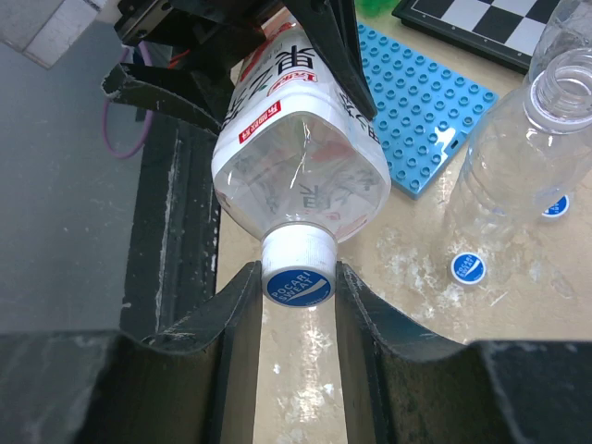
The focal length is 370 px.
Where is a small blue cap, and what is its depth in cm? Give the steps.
Position in the image: (467, 267)
Opposite edges: (468, 252), (468, 284)
Size in pixels = 284 - 252 = 32 px
Actual size ≈ 2.9 cm
Distance = focal length × actual size / size in pixels = 370 × 2.9 / 32 = 33.5 cm
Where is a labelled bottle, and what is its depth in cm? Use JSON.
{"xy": [301, 170], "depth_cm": 15.3}
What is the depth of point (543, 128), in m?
0.166
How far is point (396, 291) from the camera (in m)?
0.344
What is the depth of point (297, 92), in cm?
15.4
